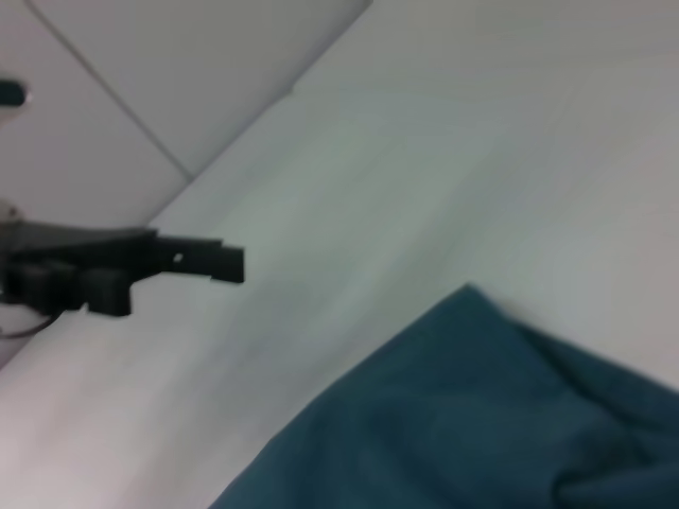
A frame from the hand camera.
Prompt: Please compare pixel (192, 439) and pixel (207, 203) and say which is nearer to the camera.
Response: Pixel (192, 439)

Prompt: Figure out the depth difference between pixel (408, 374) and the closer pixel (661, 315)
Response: 5.6 centimetres

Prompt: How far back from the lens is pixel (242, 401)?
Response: 43.2 centimetres

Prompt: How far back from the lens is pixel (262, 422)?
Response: 40.2 centimetres

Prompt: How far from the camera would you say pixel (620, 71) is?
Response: 45.0 centimetres

